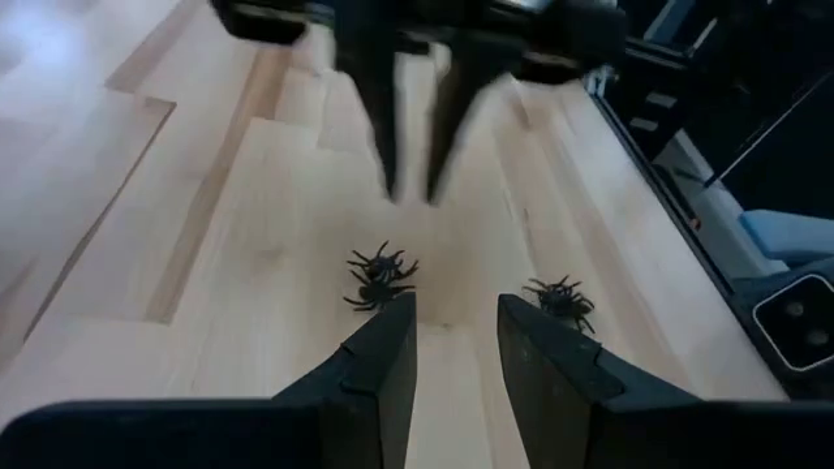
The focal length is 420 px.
Turn this photo 90° to the right: does the black spider at (563, 301) end up below or above the small spider at (381, 267)?
below
If a robot used the small spider at (381, 267)'s position as its estimate of where the black spider at (563, 301) is, which way would that estimate be off in the image, left or right?
left
